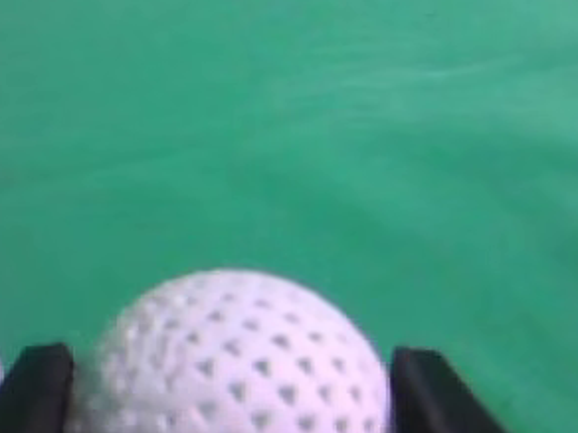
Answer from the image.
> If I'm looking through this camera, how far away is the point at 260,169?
The point at 260,169 sits about 11.1 inches away.
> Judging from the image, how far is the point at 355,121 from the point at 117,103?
Roughly 2.8 inches in a straight line.
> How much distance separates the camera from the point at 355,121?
11.4 inches, roughly.
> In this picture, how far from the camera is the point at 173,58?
About 11.0 inches from the camera.
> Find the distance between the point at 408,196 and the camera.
Its depth is about 11.4 inches.
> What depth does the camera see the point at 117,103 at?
The depth is 10.8 inches.
